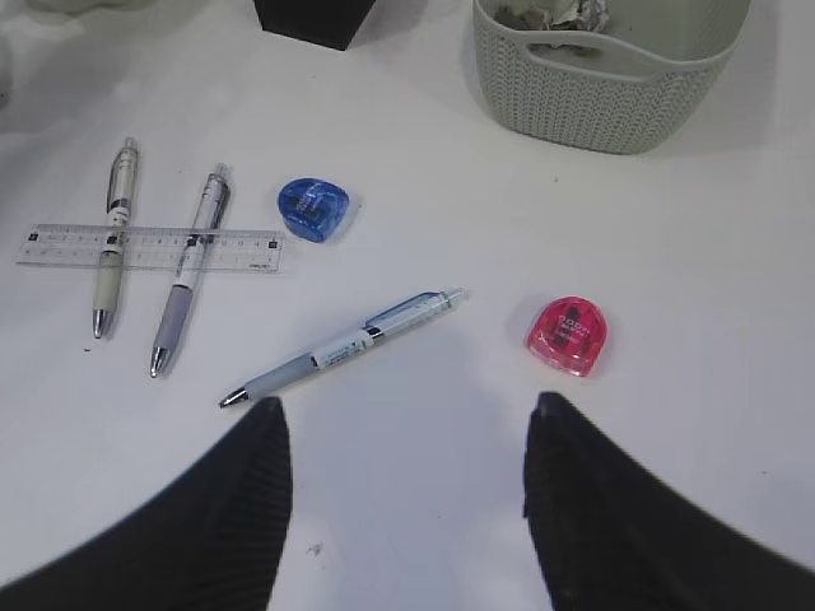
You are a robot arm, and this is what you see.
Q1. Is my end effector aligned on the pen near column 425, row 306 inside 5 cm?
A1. nope

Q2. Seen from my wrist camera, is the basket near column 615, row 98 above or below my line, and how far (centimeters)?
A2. up by 2.1 cm

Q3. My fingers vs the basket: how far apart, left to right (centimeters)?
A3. right by 12.5 cm

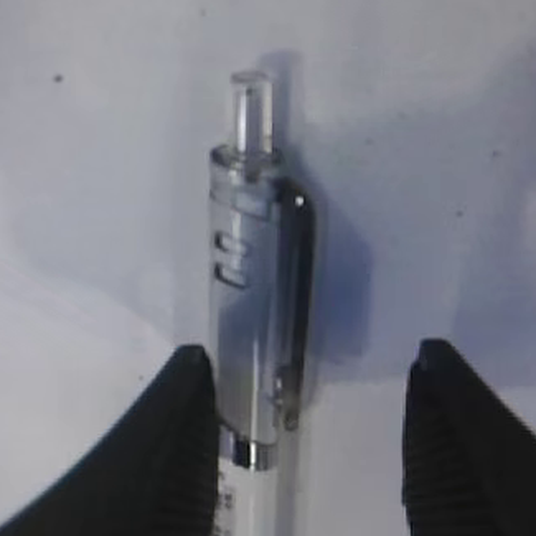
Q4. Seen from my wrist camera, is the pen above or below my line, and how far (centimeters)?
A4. up by 2.3 cm

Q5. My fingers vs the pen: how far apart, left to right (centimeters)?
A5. left by 0.6 cm

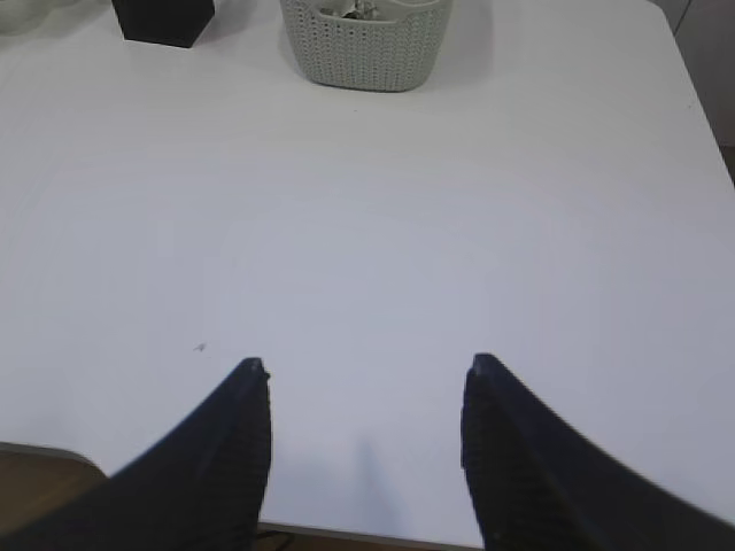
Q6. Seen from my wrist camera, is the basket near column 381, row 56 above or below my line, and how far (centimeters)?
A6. up by 2.6 cm

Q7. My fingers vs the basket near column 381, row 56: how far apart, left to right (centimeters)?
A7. right by 2.4 cm

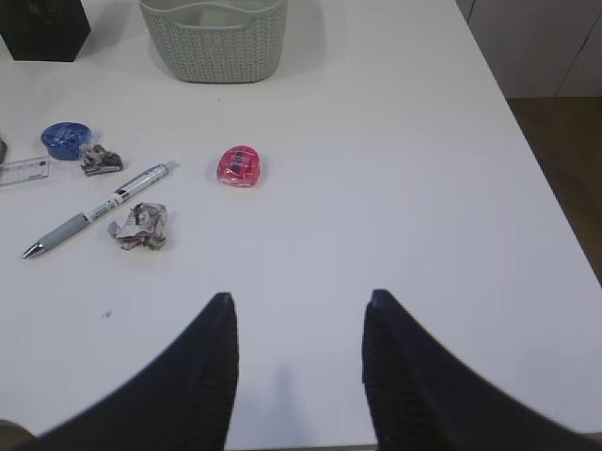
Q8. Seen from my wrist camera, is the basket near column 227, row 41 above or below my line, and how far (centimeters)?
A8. up by 3.2 cm

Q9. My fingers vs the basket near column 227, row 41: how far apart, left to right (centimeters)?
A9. left by 6.5 cm

